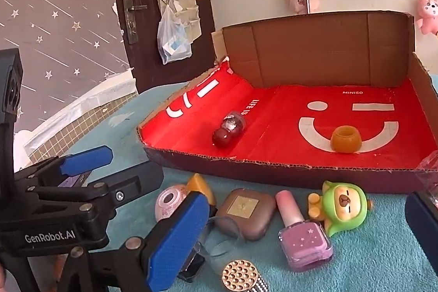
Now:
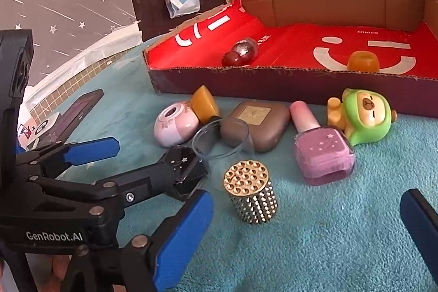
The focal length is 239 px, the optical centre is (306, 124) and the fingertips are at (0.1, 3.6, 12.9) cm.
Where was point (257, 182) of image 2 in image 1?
[249, 280]
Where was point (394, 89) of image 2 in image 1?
[370, 179]
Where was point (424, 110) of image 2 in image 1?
[401, 190]
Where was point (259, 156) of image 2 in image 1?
[250, 245]
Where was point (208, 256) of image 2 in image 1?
out of view
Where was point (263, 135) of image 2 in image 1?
[253, 228]
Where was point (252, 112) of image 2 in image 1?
[242, 204]
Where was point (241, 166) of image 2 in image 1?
[235, 265]
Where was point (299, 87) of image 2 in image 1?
[283, 176]
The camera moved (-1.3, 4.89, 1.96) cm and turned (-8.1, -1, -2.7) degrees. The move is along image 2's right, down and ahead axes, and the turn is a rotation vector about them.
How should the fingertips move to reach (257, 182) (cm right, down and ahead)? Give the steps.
In image 1: (249, 280)
Lens distortion: too large to triangulate
Depth by eye ≈ 12.0 cm
Right of the camera = (x − centre x) × depth / focal length = (257 − 306) × 12.0 / 239 = -2.5 cm
Down from the camera = (y − centre y) × depth / focal length = (182 − 124) × 12.0 / 239 = 2.9 cm
From the fingertips = (right, down, depth) − fingertips = (-2.5, 2.9, 12.0) − (0.1, 3.6, 12.9) = (-2.6, -0.7, -0.9) cm
If I closed now, would that point be between the fingertips? maybe
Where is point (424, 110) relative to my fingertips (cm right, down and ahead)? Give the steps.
In image 1: (401, 190)
Lens distortion: too large to triangulate
Depth by eye ≈ 18.7 cm
Right of the camera ≈ 10.2 cm
Down from the camera ≈ -1.2 cm
From the fingertips = (right, down, depth) − fingertips = (10.2, -1.2, 18.7) − (0.1, 3.6, 12.9) = (10.1, -4.8, 5.8) cm
If I closed now, would that point be between the fingertips? no
